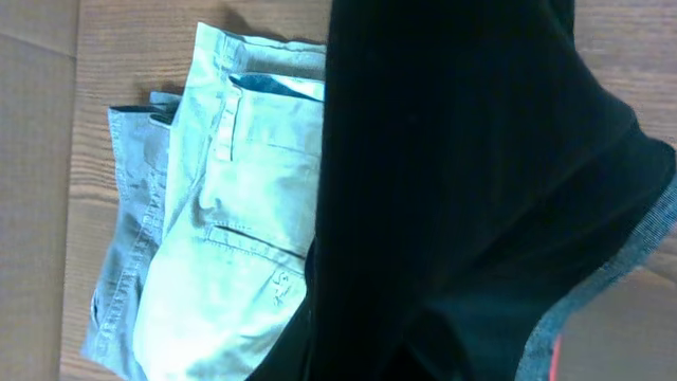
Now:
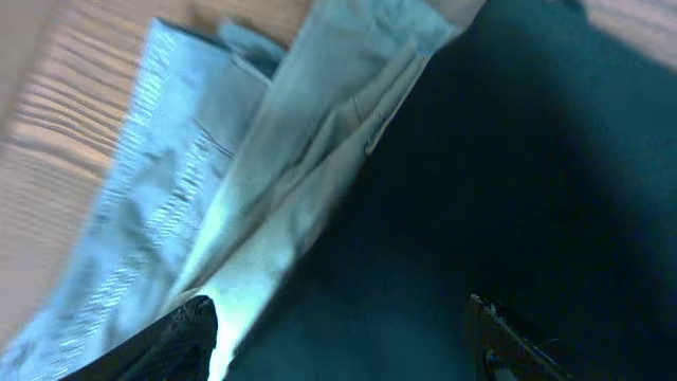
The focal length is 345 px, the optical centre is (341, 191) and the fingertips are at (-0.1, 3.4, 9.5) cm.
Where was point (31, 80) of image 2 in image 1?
[71, 159]
